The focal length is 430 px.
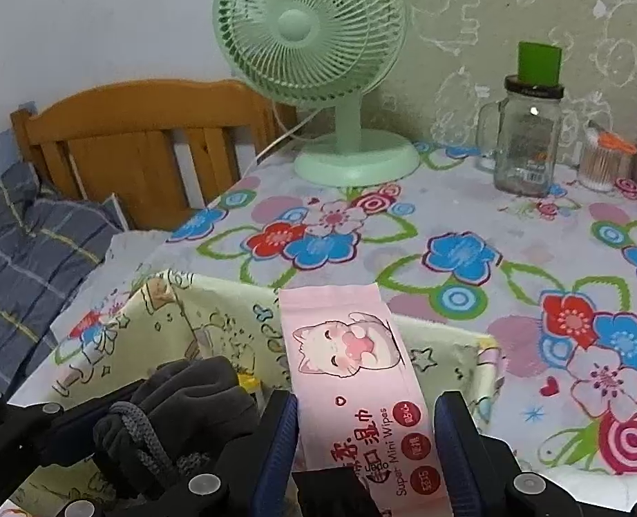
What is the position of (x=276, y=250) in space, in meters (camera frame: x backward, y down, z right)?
(-0.429, -0.009, -0.042)

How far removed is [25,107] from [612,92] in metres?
1.426

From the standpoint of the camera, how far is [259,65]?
0.435 meters

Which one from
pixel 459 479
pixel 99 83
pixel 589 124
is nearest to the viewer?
pixel 459 479

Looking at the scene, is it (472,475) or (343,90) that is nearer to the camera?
(472,475)

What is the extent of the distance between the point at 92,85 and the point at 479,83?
840mm

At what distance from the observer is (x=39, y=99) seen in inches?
37.72

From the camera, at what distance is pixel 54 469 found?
0.546 feet

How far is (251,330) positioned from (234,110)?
572mm

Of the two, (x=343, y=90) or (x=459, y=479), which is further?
(x=343, y=90)

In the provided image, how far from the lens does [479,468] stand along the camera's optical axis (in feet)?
0.251

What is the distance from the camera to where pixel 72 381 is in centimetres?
18.7

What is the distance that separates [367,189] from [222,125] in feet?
1.176

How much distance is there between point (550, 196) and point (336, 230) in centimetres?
27.3

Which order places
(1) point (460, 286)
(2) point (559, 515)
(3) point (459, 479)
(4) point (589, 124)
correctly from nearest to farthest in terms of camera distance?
(2) point (559, 515) < (3) point (459, 479) < (1) point (460, 286) < (4) point (589, 124)

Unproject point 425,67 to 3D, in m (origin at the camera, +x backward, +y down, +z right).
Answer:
(-0.573, -0.285, 0.151)

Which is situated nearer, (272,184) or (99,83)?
(272,184)

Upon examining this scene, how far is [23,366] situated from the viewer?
68.1 cm

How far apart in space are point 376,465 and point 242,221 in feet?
1.333

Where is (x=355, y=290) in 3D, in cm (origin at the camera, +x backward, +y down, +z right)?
(-15.7, 1.2, 1.4)

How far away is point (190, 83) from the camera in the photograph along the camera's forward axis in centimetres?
72.1

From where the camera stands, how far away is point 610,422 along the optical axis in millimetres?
219

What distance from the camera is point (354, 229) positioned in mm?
444
